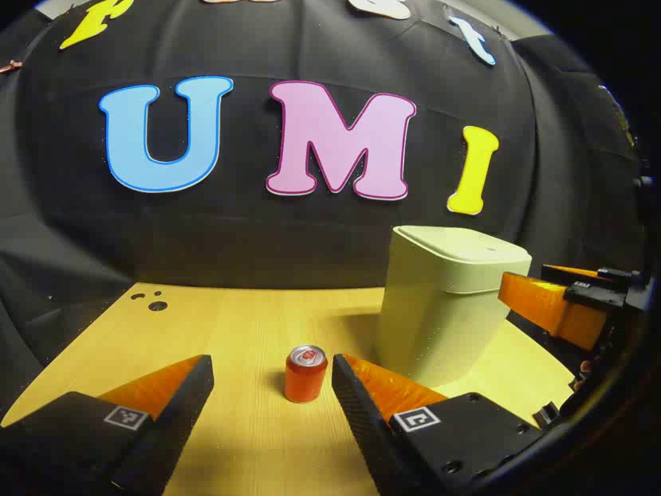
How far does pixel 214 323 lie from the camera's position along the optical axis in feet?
1.727

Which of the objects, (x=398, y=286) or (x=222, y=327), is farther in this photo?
(x=222, y=327)

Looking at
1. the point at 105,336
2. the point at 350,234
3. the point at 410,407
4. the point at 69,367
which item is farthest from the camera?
the point at 350,234

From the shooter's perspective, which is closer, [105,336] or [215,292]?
[105,336]

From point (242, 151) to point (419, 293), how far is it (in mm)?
475

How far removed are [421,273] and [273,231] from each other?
39.9 cm

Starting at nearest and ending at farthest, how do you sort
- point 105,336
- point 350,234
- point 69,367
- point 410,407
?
point 410,407
point 69,367
point 105,336
point 350,234

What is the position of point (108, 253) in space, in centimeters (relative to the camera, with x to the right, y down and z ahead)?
(-61.7, 2.0, 51.6)

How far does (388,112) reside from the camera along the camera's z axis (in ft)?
1.725

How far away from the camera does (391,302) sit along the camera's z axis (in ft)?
1.407

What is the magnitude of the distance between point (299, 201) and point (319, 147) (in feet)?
0.493

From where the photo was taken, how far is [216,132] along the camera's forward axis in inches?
18.45

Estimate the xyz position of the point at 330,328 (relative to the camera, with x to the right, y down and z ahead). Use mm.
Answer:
(7, 212, 574)

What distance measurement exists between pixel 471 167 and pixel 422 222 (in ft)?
0.796

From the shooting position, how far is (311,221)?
2.031 feet

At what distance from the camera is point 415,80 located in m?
0.493

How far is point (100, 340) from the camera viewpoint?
35.1cm

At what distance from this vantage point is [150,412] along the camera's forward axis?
6.4 cm

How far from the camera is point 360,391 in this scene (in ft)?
0.357

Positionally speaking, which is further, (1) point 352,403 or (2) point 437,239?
(2) point 437,239

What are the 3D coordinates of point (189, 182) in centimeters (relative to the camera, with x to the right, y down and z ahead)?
(-31.3, -17.3, 49.6)

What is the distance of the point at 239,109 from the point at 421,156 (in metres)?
0.451

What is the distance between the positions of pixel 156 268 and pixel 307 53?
76.2 cm
